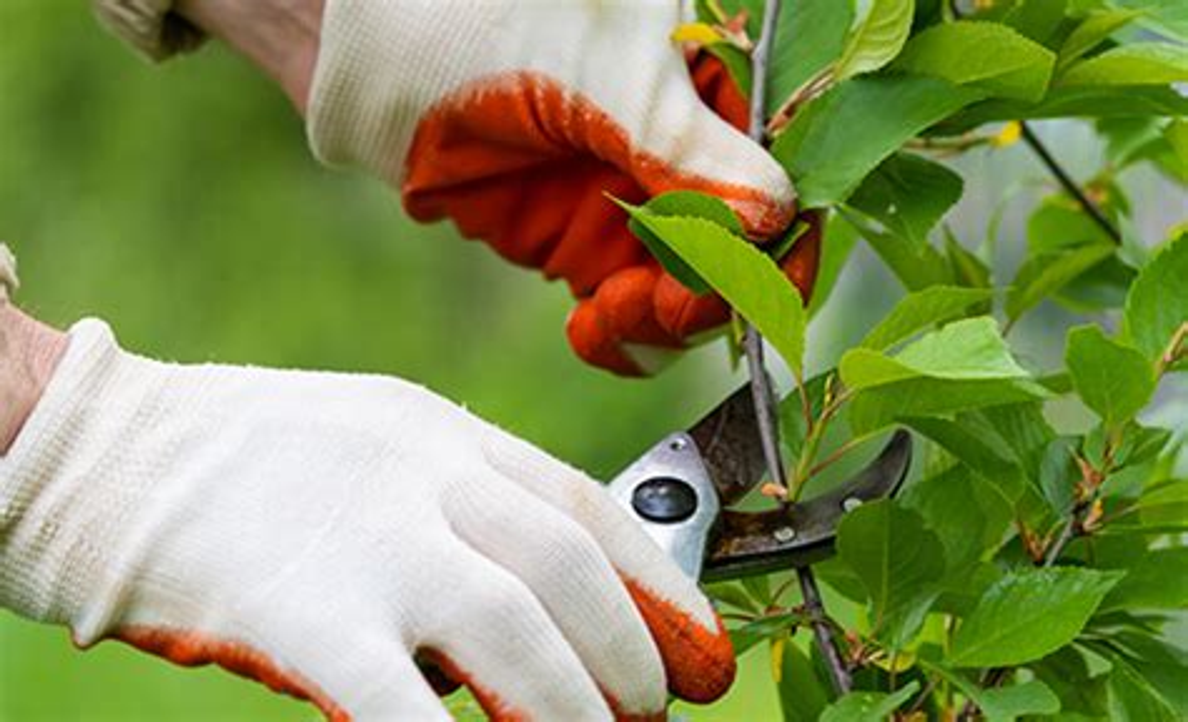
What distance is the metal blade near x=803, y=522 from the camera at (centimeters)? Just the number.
95.9
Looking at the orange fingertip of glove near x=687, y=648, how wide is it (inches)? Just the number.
0.8
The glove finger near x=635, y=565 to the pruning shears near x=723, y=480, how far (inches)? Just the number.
2.5
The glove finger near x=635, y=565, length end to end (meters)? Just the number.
0.096
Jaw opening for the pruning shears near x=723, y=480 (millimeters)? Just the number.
55
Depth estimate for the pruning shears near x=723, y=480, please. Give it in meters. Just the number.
0.999
